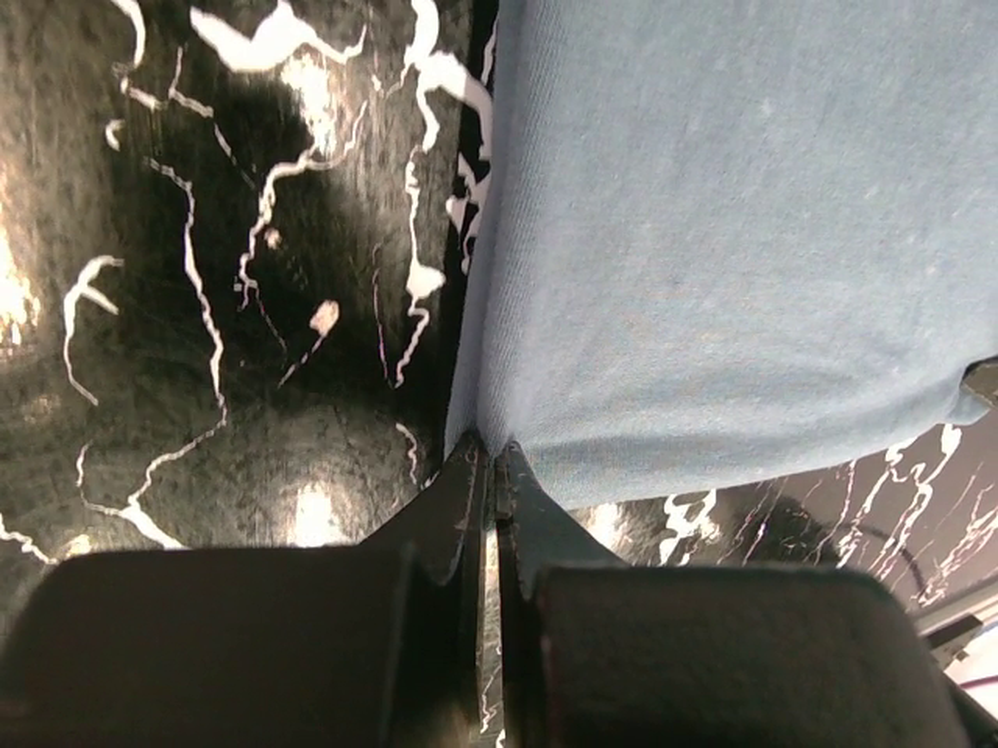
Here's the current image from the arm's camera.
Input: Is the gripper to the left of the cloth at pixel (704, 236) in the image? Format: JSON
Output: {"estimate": true}
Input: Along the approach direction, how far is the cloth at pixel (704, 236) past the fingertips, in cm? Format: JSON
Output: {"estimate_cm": 3.9}
